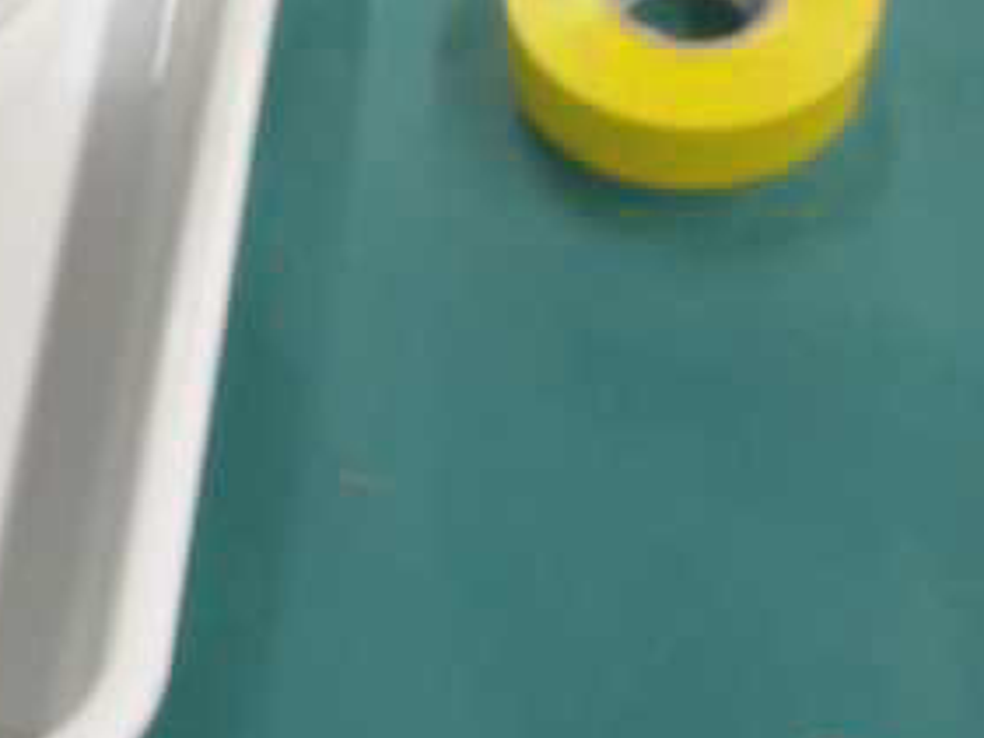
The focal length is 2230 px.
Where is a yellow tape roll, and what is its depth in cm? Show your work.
Location: (726, 99)
Edge pixels: (509, 34), (877, 34)
Span in the image = 877 - 509 = 368 px
Physical span ≈ 7.2 cm
Depth = focal length * physical span / span in the image = 2230 * 7.2 / 368 = 43.6 cm
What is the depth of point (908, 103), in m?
0.45
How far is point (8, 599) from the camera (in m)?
0.40
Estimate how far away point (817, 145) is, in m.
0.44
